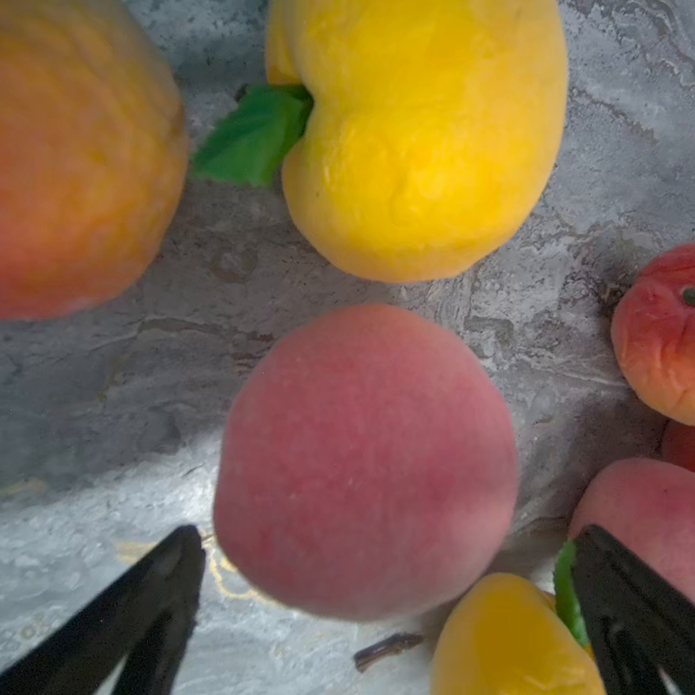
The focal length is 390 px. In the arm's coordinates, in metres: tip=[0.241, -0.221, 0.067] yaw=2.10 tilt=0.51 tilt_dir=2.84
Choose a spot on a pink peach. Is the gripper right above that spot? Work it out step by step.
Pink peach: pixel (365, 457)
Going straight down, the gripper lands at: (391, 548)
Offset right in the image ≈ -0.011 m
Offset up in the image ≈ 0.029 m
Image right, in the arm's axes = (cos(yaw), sin(yaw)) = (cos(2.10), sin(2.10)) = (-0.505, 0.863)
Image up, in the arm's axes = (-sin(yaw), cos(yaw)) = (-0.863, -0.505)
Move = offset right × image right + offset up × image up = -0.011 × (-0.505, 0.863) + 0.029 × (-0.863, -0.505) = (-0.019, -0.024) m
Target = tip + move = (0.241, -0.221) + (-0.019, -0.024) = (0.222, -0.245) m
Length of the move = √((-0.019)² + (-0.024)²) = 0.031 m
Lined up (within 0.02 m)? 0.031 ≥ 0.02, so no
